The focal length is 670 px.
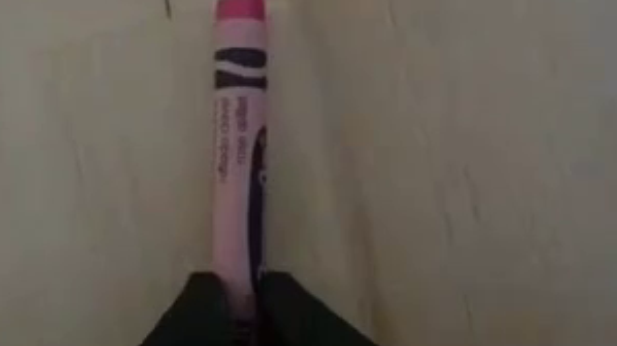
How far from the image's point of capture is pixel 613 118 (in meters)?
0.122

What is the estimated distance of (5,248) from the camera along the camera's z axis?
0.107m

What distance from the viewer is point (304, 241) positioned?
4.48 inches

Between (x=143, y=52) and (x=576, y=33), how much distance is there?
7.3cm

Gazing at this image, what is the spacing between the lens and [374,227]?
4.55 inches

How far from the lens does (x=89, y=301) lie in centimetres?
10.8

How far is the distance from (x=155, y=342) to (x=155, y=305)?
0.113 ft

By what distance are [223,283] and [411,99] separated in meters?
0.045

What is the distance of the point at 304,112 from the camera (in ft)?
0.379

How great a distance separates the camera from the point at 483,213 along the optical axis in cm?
11.8

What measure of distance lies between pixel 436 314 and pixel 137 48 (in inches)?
2.65

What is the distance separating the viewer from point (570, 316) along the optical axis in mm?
118

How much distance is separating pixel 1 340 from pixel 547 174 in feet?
0.315

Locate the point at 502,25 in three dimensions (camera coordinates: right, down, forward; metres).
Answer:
(0.032, -0.025, 0.121)

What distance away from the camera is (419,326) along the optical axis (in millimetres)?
115

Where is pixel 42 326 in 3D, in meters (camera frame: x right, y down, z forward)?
(-0.045, 0.026, 0.107)

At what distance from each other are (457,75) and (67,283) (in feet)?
0.245

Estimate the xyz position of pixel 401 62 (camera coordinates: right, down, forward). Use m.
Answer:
(0.015, -0.019, 0.118)
